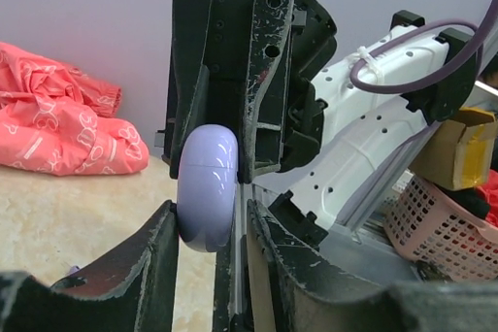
How far does the lilac charging case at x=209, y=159 sit from the gripper fingertips in cm? A rough figure will do. Say it as you would aloud. Answer: three centimetres
